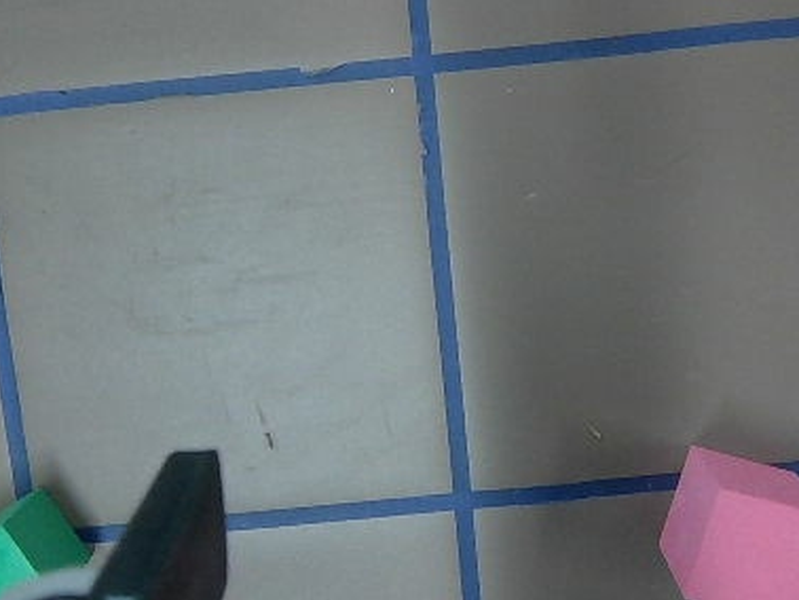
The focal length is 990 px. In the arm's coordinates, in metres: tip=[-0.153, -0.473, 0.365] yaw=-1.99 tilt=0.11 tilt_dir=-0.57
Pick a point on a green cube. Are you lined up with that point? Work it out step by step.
Green cube: at (24, 541)
Spot straight below the gripper: (476, 232)
Error right in the image ≈ -0.230 m
Error up in the image ≈ -0.149 m
Image right, in the arm's axes = (cos(yaw), sin(yaw)) = (cos(-1.99), sin(-1.99)) = (-0.407, -0.913)
Image up, in the arm's axes = (-sin(yaw), cos(yaw)) = (0.913, -0.407)
Move = error right * image right + error up * image up = -0.230 * (-0.407, -0.913) + (-0.149) * (0.913, -0.407) = (-0.042, 0.271) m
Target = tip + move = (-0.153, -0.473) + (-0.042, 0.271) = (-0.195, -0.202) m
Distance to move = sqrt((-0.042)^2 + 0.271^2) = 0.274 m
Lined up (within 0.02 m)? 0.274 >= 0.02, so no
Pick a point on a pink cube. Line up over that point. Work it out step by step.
Pink cube: at (738, 531)
Spot straight below the gripper: (476, 232)
Error right in the image ≈ 0.121 m
Error up in the image ≈ -0.138 m
Image right, in the arm's axes = (cos(yaw), sin(yaw)) = (cos(-1.99), sin(-1.99)) = (-0.407, -0.913)
Image up, in the arm's axes = (-sin(yaw), cos(yaw)) = (0.913, -0.407)
Move = error right * image right + error up * image up = 0.121 * (-0.407, -0.913) + (-0.138) * (0.913, -0.407) = (-0.175, -0.054) m
Target = tip + move = (-0.153, -0.473) + (-0.175, -0.054) = (-0.328, -0.527) m
Distance to move = sqrt((-0.175)^2 + (-0.054)^2) = 0.183 m
Lined up before moving (within 0.02 m)? 0.183 >= 0.02, so no
